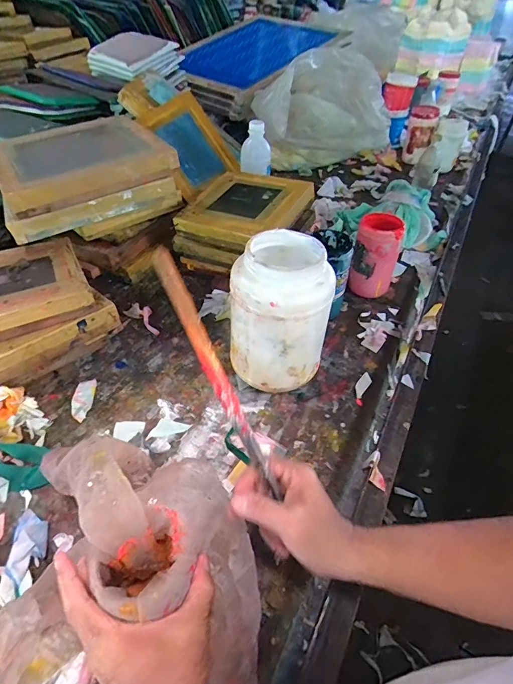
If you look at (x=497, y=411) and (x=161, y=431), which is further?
(x=497, y=411)

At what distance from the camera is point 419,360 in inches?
29.84

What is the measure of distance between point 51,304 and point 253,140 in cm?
64.1

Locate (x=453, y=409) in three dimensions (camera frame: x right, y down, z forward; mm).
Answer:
(911, 310, 1815)

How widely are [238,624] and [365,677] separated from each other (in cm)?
107.3

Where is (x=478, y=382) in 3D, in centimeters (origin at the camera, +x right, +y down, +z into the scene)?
(119.2, 22.0, 211.2)

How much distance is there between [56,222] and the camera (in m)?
0.723

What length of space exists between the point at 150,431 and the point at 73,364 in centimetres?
20.4

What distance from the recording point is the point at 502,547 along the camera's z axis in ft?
1.266

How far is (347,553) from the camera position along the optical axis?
1.245 ft

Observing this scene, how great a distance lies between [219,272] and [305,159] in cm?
66.2

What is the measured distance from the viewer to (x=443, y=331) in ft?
7.447

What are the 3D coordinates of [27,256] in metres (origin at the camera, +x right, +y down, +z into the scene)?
(-0.422, -0.157, 0.725)

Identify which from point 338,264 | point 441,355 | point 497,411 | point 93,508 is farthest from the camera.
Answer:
point 441,355

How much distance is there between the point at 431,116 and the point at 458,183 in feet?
1.106

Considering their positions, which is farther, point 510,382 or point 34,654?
point 510,382

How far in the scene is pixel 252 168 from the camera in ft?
3.331

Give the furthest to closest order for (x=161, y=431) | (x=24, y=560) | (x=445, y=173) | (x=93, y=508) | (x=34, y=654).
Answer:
1. (x=445, y=173)
2. (x=161, y=431)
3. (x=24, y=560)
4. (x=34, y=654)
5. (x=93, y=508)

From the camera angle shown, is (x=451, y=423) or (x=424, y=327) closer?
(x=424, y=327)

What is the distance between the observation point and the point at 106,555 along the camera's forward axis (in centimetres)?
36.2

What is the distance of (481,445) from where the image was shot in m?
1.676

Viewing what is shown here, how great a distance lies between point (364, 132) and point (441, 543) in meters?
1.069

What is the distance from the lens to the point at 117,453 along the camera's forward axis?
0.538 meters
